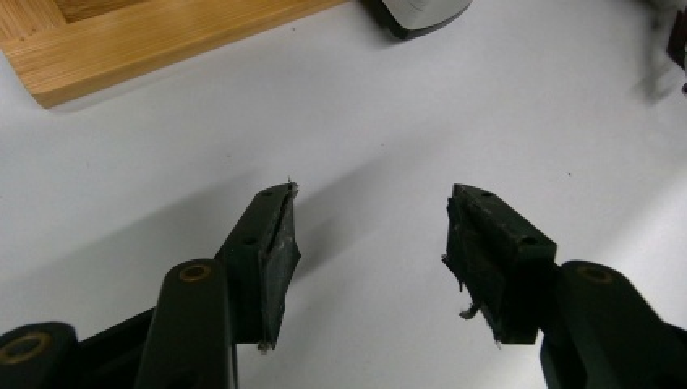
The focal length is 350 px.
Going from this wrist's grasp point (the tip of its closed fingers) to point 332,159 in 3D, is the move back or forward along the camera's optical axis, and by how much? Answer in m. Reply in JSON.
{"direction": "forward", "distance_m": 0.037}

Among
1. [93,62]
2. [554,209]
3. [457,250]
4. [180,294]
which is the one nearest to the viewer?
[180,294]

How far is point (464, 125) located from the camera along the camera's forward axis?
17.5 centimetres

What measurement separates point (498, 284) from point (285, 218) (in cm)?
5.3

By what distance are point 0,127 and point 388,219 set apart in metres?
0.14

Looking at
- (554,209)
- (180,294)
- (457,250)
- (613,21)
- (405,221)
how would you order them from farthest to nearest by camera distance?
(613,21), (554,209), (405,221), (457,250), (180,294)

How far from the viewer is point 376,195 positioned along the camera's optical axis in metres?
0.15

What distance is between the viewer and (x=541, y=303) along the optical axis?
7.2 cm

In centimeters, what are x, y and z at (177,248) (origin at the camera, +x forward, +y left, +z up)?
(12.6, 6.0, -1.9)

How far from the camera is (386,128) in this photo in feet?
0.53

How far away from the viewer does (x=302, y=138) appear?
5.82 inches

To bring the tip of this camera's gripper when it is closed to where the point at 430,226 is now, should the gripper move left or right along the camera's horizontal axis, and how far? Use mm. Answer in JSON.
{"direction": "right", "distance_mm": 30}

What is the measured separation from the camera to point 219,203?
0.13m

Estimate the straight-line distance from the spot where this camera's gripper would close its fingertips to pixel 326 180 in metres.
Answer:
0.04

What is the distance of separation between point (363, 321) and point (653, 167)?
20.9 centimetres

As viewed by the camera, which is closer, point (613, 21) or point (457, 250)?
point (457, 250)

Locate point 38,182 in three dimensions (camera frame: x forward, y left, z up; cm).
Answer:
(11.6, 10.2, 0.4)

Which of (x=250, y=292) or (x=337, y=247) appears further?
(x=337, y=247)

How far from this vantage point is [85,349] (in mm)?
60

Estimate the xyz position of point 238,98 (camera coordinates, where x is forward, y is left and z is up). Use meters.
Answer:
(0.142, 0.042, 0.039)

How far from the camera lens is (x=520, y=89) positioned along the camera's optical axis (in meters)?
0.19

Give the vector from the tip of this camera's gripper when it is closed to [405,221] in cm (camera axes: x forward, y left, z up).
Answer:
(4.3, -1.8, -0.4)

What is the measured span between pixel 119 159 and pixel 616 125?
0.26 metres

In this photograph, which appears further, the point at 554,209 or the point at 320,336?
the point at 554,209

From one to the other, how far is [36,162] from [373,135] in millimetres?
125

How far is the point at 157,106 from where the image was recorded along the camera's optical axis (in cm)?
13.2

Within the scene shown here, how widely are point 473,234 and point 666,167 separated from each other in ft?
0.71
